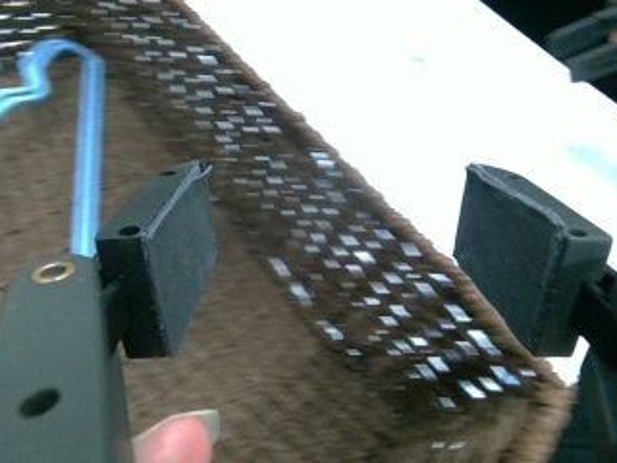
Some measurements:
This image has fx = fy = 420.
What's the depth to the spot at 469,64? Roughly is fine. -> 49 cm.
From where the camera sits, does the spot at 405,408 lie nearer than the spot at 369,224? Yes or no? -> No.
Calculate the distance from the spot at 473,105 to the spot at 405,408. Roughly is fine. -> 34 cm.
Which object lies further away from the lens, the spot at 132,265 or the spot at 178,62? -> The spot at 178,62.
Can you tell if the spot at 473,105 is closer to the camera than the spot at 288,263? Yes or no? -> No.
